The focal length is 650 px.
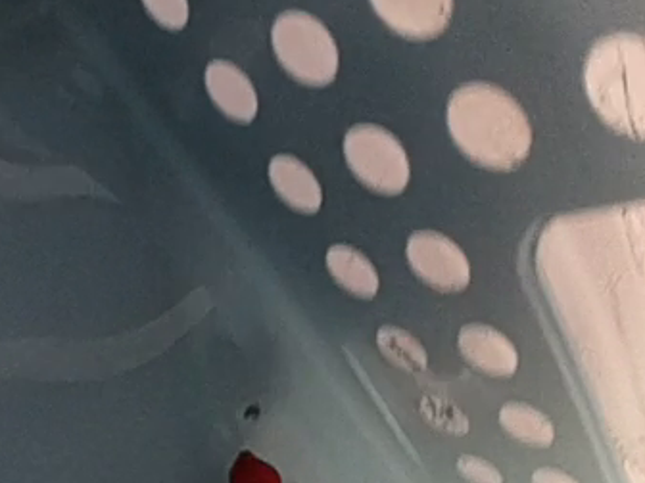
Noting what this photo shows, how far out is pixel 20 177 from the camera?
8.4 cm

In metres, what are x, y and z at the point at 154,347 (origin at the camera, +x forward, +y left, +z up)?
(0.095, 0.025, -0.016)

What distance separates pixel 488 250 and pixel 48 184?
0.06 meters

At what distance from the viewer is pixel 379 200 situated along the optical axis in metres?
0.08

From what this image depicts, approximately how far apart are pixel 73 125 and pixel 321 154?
0.04 meters

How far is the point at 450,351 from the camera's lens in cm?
9.0

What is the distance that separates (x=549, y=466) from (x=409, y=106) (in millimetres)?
60

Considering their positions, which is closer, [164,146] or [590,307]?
[590,307]

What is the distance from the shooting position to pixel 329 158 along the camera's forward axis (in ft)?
0.26

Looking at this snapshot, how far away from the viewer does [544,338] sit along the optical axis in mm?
76

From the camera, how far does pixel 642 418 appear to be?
7.3cm

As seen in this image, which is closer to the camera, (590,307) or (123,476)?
(590,307)

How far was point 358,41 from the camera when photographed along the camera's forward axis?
0.07 meters

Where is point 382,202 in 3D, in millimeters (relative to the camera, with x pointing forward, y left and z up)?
(79, -7, 5)

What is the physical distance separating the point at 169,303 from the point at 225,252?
0.042 ft

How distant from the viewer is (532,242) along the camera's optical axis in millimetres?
68

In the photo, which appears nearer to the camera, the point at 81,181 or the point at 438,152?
the point at 438,152

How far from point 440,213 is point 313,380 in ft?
0.16

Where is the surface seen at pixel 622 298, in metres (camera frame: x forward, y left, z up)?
(0.065, -0.032, -0.006)

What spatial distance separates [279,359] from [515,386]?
0.04m

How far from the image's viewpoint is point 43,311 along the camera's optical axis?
0.09m
